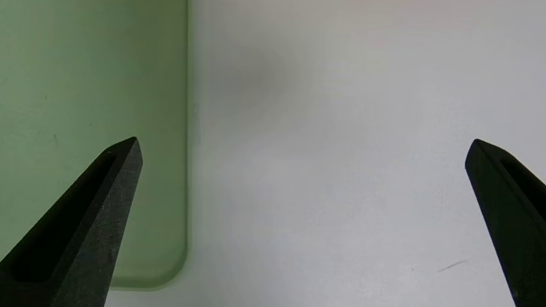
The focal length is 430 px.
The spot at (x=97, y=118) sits thirty-three centimetres from the camera.
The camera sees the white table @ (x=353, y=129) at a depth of thirty-two centimetres.
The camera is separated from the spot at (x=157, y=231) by thirty-three centimetres.
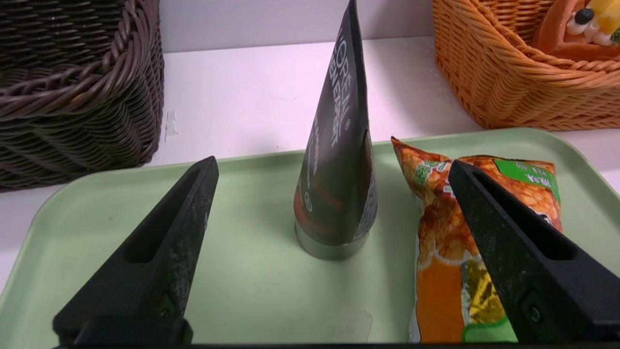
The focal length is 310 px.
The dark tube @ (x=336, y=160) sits ten centimetres from the camera.
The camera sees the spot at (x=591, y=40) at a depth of twenty-nine centimetres.
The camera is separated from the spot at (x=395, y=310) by eighteen centimetres.
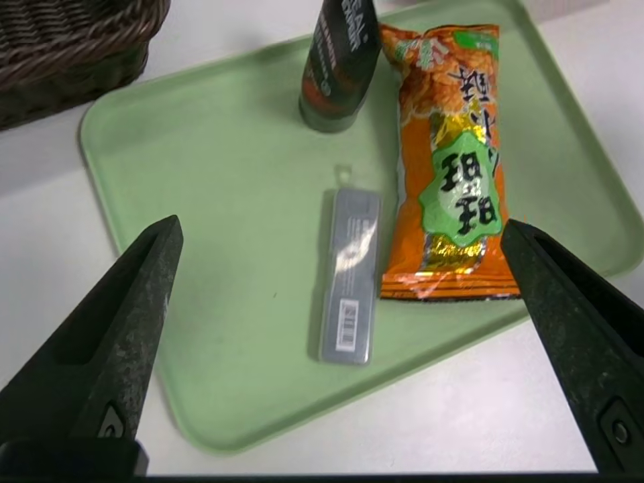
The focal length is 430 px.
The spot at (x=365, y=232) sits thirty-one centimetres from the camera.
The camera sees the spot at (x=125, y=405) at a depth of eight centimetres.
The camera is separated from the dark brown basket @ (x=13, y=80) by twenty-two centimetres.
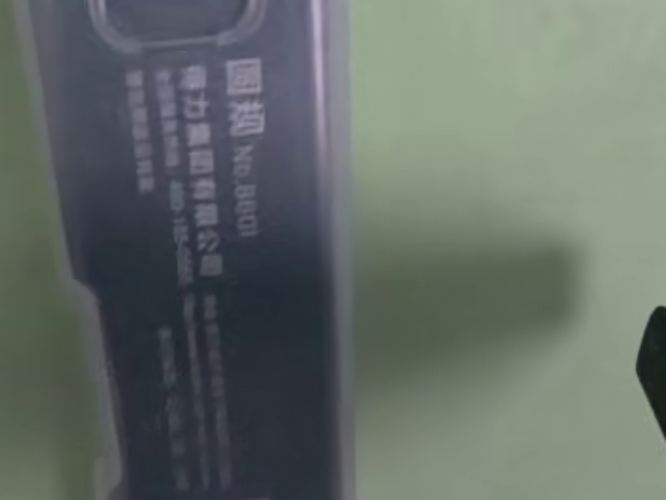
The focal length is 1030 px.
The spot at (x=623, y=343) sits fifteen centimetres from the camera.
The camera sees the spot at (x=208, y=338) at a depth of thirteen centimetres.
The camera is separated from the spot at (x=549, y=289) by fifteen centimetres.
